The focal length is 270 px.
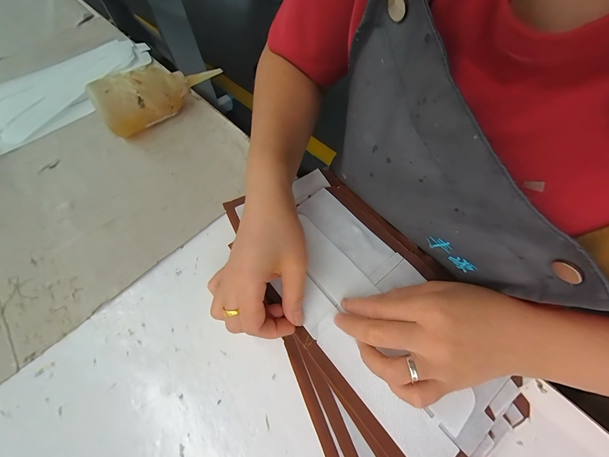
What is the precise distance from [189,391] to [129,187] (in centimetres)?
24.1

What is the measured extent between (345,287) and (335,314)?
0.085 feet

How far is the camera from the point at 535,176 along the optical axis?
0.145 meters

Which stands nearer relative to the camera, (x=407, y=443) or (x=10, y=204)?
(x=407, y=443)

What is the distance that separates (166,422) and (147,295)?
0.109 m

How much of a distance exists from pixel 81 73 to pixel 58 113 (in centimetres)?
7.4

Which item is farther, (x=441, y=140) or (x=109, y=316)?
(x=109, y=316)

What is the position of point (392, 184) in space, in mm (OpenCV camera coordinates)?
(66, -33, 204)

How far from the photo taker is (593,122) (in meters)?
0.124

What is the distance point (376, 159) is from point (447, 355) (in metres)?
0.143

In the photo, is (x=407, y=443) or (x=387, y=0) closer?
(x=387, y=0)

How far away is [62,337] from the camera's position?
0.815 feet

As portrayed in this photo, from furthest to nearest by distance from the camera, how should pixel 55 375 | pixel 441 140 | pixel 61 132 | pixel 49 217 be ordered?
pixel 61 132
pixel 49 217
pixel 55 375
pixel 441 140

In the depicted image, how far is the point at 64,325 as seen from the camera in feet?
0.832

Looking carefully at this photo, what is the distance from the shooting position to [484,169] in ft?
0.458

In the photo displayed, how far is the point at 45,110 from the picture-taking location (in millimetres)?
391

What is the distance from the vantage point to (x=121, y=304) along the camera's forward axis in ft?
0.848

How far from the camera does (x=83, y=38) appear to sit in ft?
1.697

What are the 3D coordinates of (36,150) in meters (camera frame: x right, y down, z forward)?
(-0.360, -0.105, 0.368)

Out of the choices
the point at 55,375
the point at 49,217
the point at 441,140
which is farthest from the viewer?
the point at 49,217

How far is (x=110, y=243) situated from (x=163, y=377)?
15.6cm

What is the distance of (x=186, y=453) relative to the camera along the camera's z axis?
204 mm

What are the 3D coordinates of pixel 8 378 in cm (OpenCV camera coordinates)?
(-25.1, 12.7, 23.3)
